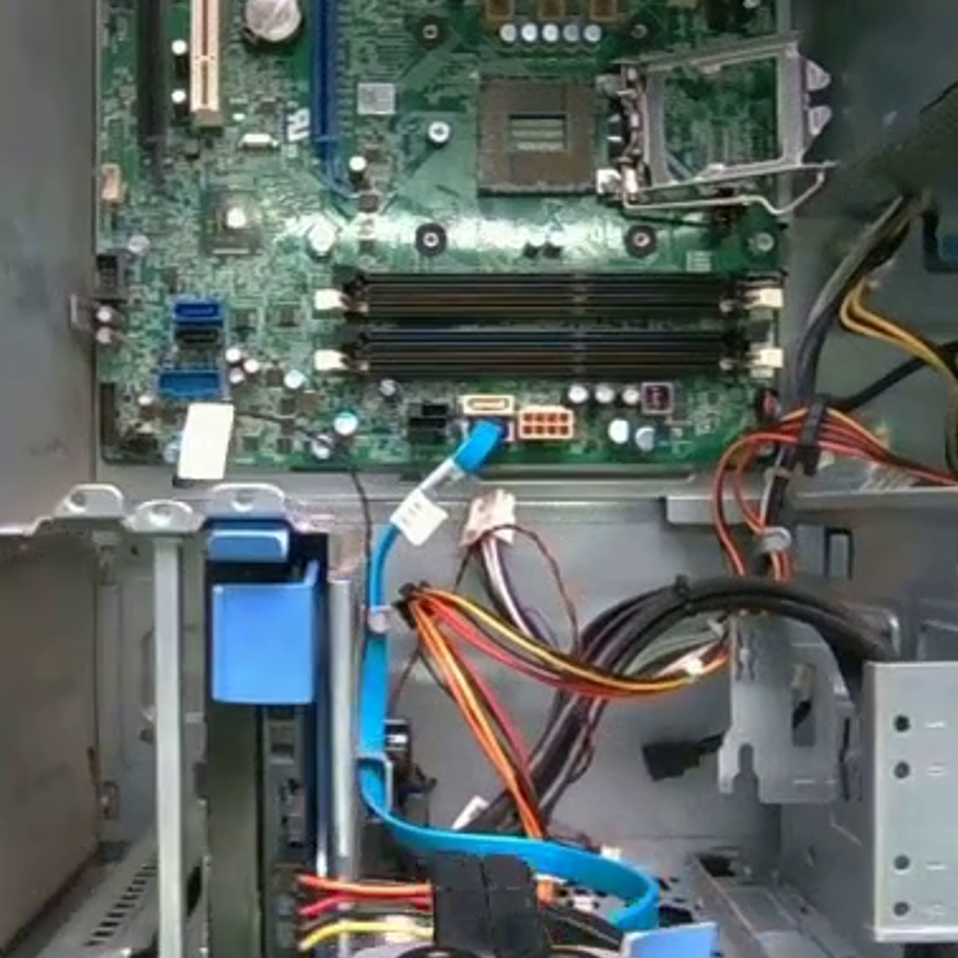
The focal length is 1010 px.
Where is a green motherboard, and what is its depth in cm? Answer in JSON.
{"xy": [378, 224], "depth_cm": 36.2}
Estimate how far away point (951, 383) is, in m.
0.315
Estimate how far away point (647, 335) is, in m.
0.356
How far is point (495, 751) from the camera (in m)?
0.302
